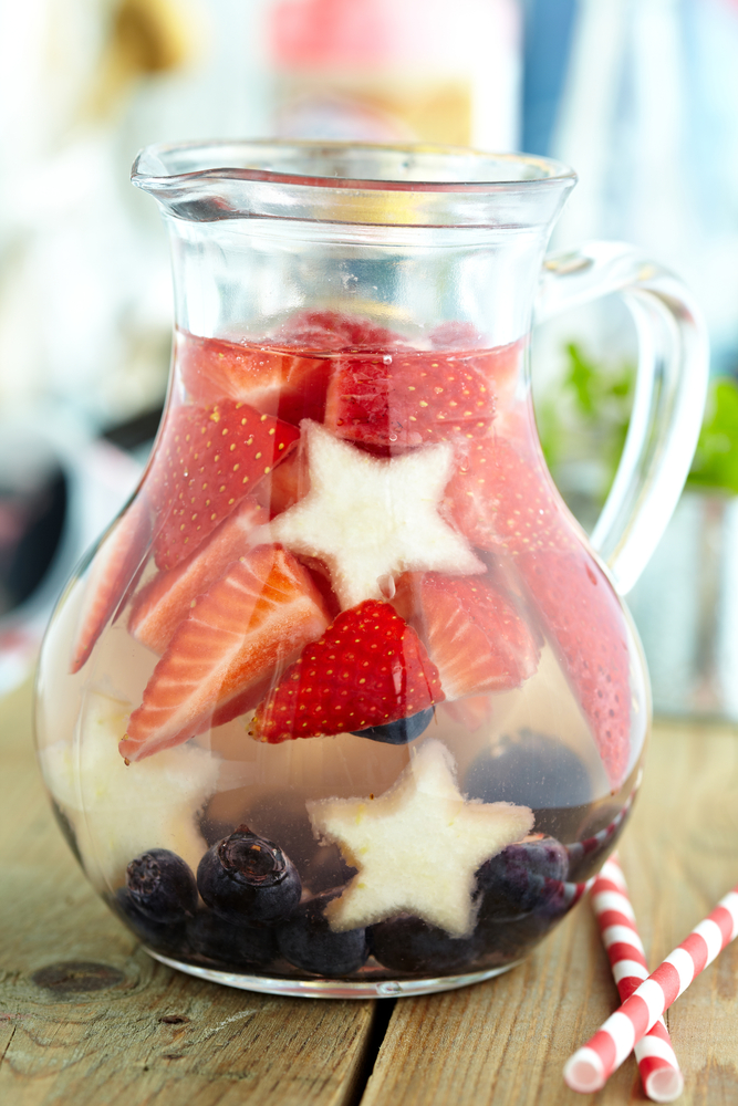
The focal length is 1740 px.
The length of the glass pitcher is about 145 millimeters.
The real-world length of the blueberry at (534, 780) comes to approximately 20 millimeters.
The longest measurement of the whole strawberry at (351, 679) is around 31 millimeters.
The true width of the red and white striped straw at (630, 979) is 6 millimeters.
